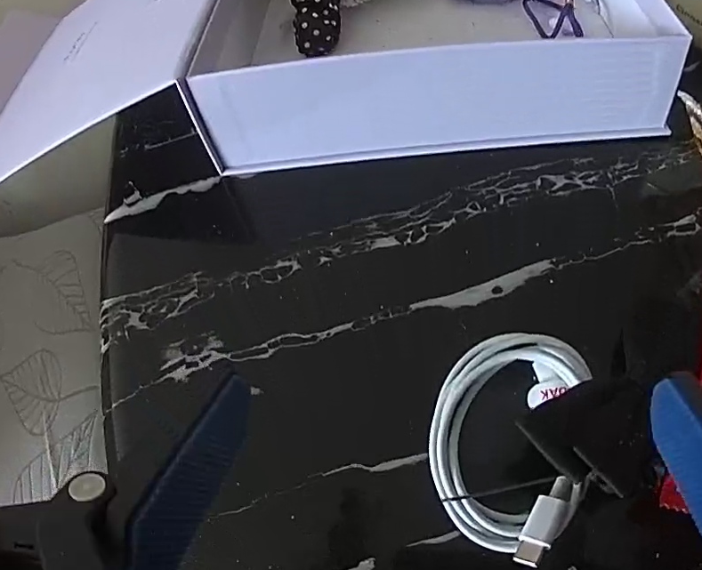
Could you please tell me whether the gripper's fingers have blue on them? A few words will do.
Yes, they have blue.

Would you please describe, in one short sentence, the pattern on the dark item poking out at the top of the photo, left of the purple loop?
It is black with white polka dots.

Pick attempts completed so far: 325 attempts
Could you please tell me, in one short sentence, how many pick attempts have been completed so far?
So far, 325 pick attempts have been completed.

Estimate depth: the black marble table @ (x=373, y=264). Answer in centimetres.
22.6

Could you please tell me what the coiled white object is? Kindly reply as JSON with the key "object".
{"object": "cable"}

